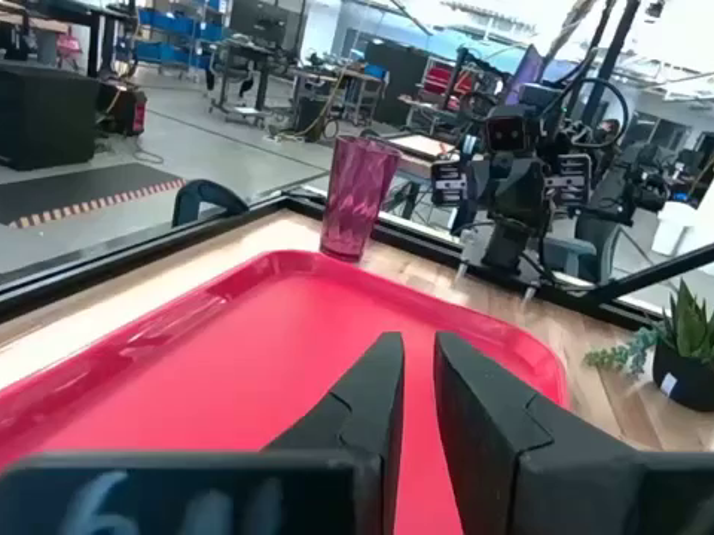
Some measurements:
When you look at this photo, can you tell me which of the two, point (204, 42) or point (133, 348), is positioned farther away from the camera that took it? My answer is point (204, 42).
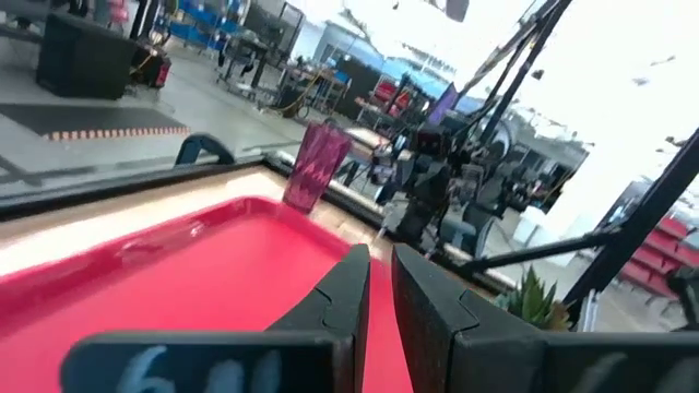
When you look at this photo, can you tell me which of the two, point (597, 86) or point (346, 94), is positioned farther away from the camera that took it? My answer is point (346, 94).
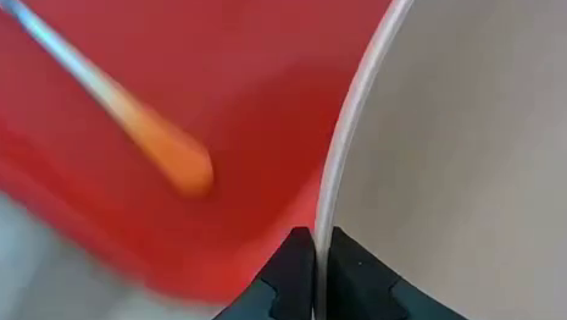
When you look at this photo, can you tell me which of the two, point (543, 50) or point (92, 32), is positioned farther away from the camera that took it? My answer is point (92, 32).
